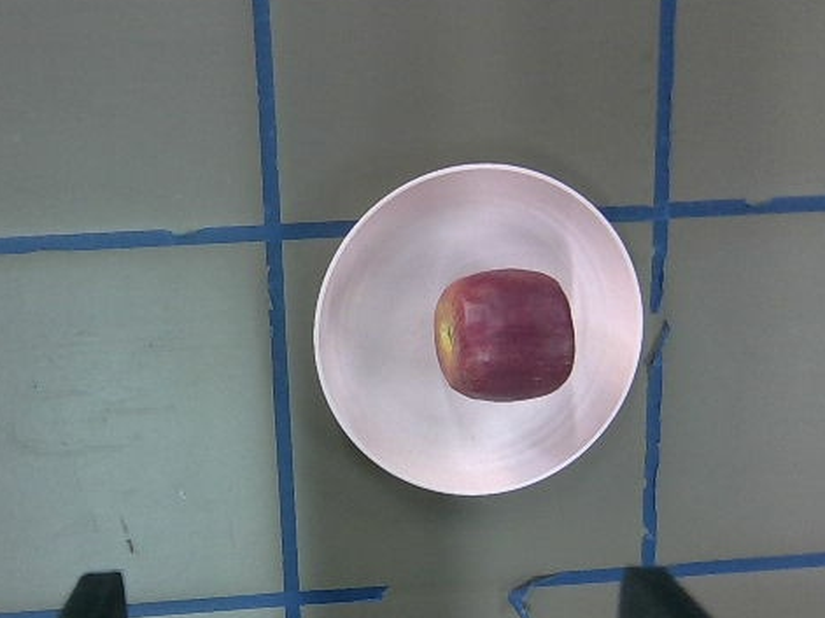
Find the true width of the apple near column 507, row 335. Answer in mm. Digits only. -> 75
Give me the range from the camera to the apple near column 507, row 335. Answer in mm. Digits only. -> 429
